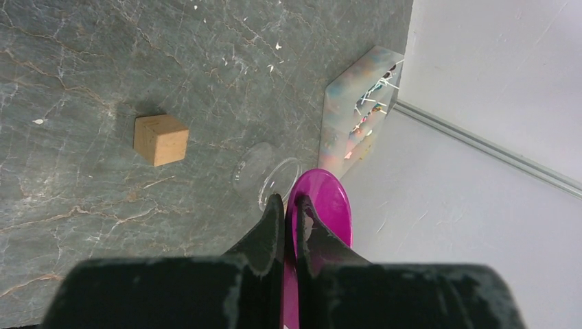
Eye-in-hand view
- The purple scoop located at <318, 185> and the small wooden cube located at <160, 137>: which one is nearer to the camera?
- the purple scoop
